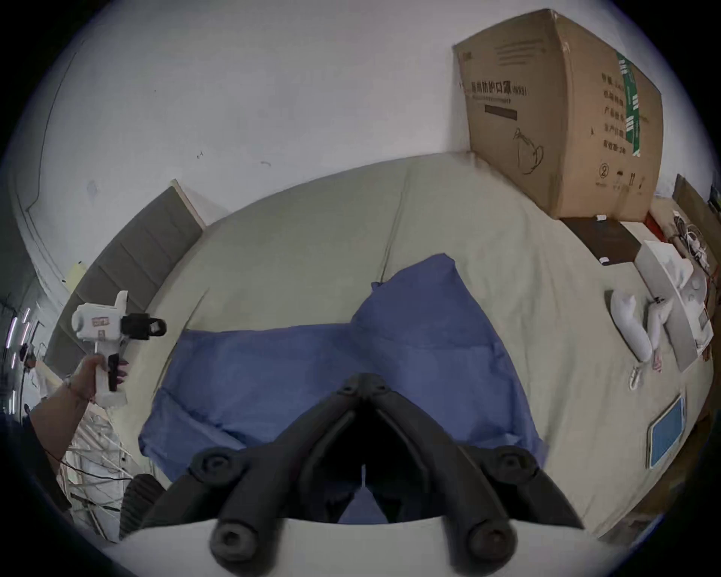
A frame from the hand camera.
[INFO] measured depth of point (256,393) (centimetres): 25.1
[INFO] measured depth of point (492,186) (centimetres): 48.1
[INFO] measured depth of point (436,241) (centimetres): 38.0
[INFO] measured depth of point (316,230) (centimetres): 53.0
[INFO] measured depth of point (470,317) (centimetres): 25.7
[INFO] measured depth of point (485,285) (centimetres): 28.7
